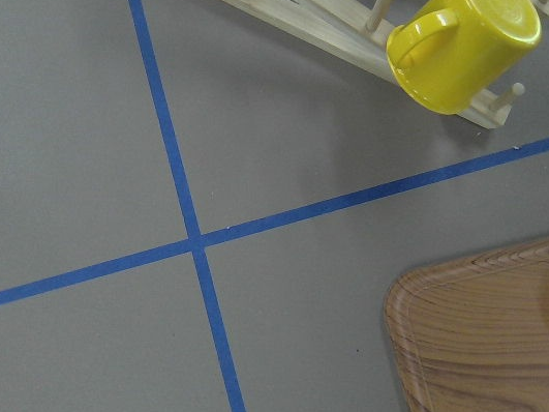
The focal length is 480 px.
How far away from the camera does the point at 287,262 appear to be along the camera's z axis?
0.373 meters

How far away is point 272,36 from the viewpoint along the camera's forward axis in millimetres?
393

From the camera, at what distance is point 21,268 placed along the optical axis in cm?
37.1

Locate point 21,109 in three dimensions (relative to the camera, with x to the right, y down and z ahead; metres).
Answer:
(-0.205, -0.078, 0.385)

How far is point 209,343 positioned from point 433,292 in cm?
17.2

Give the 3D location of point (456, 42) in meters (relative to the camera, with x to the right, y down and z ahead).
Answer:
(0.109, -0.097, 0.285)

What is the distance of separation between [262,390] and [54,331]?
163 mm

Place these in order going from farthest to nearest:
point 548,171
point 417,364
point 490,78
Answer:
1. point 548,171
2. point 417,364
3. point 490,78

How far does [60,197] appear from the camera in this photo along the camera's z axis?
378mm

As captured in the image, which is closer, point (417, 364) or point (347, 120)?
point (417, 364)

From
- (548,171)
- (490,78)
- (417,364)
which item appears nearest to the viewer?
(490,78)

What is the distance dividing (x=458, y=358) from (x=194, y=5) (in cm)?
34.5

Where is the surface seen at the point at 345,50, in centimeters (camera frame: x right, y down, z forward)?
(5.6, -12.2, 37.4)

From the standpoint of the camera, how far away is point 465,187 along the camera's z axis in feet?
1.248

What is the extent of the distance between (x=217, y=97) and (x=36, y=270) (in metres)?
0.195

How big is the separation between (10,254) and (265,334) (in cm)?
20.6

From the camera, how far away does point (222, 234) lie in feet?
1.231

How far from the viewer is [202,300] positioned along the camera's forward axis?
370mm

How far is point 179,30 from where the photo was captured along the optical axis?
39.3cm

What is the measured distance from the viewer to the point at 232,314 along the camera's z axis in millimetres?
368

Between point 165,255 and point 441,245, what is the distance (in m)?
0.215

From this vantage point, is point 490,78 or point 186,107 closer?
point 490,78

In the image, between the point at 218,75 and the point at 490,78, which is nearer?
the point at 490,78
